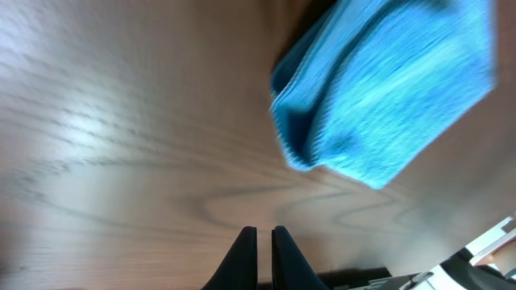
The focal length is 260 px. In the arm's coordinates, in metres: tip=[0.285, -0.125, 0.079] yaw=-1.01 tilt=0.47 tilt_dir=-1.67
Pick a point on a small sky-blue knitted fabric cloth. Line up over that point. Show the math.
Small sky-blue knitted fabric cloth: at (385, 72)
Spot straight below the gripper: (202, 104)
Offset right in the image ≈ 0.102 m
Offset up in the image ≈ 0.020 m
Image right, in the arm's axes = (cos(yaw), sin(yaw)) = (cos(-1.01), sin(-1.01)) = (0.532, -0.847)
Image up, in the arm's axes = (-sin(yaw), cos(yaw)) = (0.847, 0.532)
Move = offset right × image right + offset up × image up = 0.102 × (0.532, -0.847) + 0.020 × (0.847, 0.532) = (0.071, -0.076) m
New position = tip + move = (0.285, -0.125) + (0.071, -0.076) = (0.356, -0.201) m
Length of the move = √(0.071² + (-0.076)²) = 0.104 m
Already lined up (within 0.02 m)? 0.104 ≥ 0.02, so no
